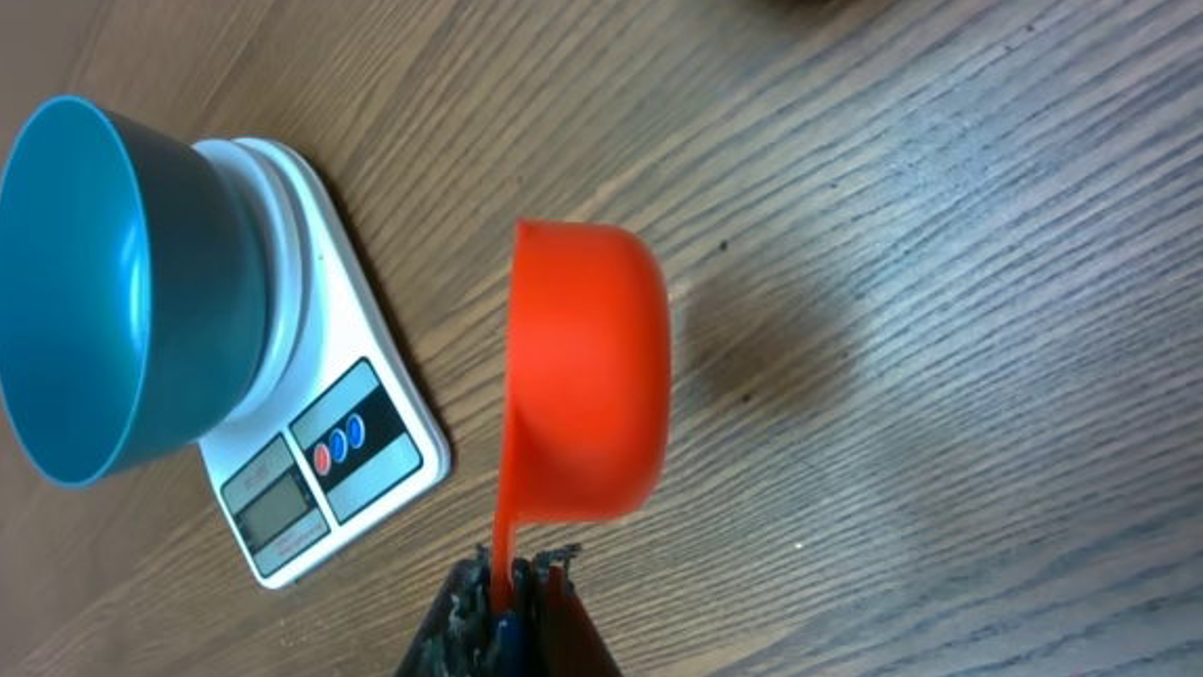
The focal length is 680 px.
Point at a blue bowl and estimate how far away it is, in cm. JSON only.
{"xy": [124, 250], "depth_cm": 36.3}
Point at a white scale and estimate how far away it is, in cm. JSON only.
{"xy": [325, 453], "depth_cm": 31.9}
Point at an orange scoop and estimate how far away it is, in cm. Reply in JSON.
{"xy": [589, 365], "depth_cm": 11.9}
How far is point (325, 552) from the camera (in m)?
0.328
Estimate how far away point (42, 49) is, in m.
0.507
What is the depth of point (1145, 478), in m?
0.167
